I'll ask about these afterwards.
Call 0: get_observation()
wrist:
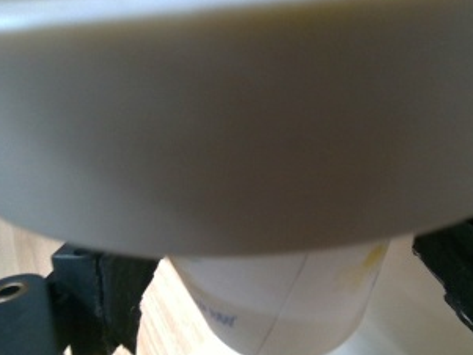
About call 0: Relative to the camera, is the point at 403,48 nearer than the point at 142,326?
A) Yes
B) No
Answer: A)
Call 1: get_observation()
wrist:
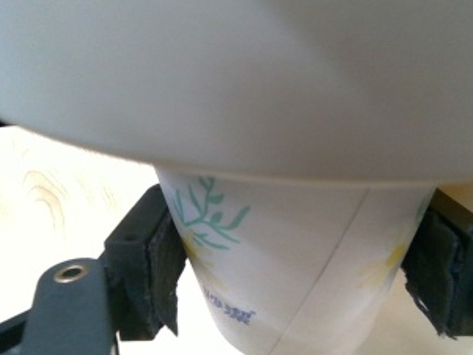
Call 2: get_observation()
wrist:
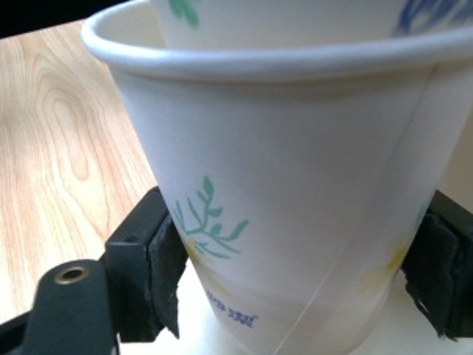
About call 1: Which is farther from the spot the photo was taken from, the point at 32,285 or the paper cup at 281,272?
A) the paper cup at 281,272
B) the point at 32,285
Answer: B)
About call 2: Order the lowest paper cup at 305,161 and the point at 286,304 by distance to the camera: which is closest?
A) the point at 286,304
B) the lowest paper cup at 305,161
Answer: B)
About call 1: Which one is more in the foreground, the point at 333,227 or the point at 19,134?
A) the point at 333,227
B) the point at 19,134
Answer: A)
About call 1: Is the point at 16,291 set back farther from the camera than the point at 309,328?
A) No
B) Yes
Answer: B)
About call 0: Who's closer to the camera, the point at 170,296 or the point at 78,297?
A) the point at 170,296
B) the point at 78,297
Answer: B)
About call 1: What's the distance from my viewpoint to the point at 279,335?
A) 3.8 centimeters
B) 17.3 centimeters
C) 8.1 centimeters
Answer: C)
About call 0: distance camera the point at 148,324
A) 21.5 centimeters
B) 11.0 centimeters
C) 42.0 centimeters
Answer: A)
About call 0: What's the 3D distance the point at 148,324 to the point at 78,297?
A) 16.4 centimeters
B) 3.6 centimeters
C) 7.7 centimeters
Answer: A)
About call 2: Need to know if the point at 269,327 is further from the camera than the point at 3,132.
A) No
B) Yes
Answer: A)
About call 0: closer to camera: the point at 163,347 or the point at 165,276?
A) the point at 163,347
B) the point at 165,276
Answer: A)
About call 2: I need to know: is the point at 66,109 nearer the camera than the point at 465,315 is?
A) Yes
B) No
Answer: B)
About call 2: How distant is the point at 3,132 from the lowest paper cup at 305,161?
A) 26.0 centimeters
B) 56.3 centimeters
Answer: A)
